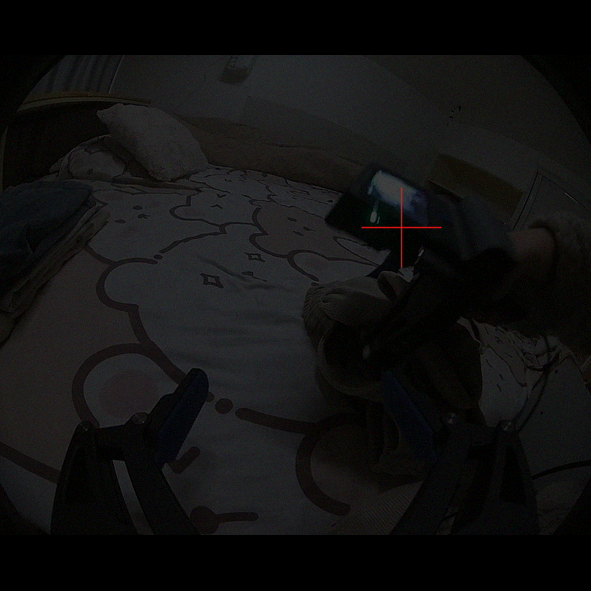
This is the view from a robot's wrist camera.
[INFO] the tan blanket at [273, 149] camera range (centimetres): 86
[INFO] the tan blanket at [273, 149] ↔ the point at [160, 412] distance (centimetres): 110
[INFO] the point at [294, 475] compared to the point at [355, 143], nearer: point at [294, 475]
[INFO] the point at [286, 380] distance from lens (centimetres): 19
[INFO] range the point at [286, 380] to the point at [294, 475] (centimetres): 9
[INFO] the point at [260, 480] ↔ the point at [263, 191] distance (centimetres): 75
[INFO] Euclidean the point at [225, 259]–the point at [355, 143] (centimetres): 133
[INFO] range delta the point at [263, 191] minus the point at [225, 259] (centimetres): 36
